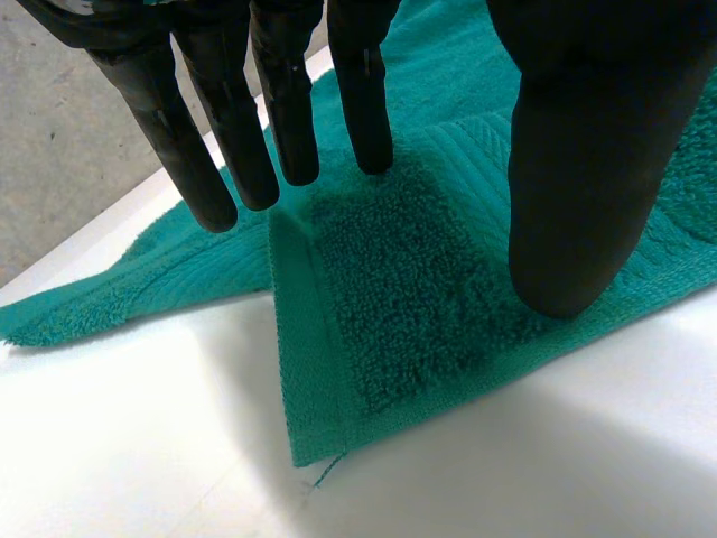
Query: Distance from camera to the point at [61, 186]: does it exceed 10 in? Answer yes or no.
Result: Yes
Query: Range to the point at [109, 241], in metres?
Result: The point at [109, 241] sits about 0.453 m away.
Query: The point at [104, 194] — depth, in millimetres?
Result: It's 560 mm away.
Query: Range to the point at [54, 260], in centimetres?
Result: 49.6 cm or so.
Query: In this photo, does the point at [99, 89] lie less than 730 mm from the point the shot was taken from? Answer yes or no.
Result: Yes
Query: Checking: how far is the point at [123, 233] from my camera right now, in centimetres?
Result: 44.9 cm from the camera.
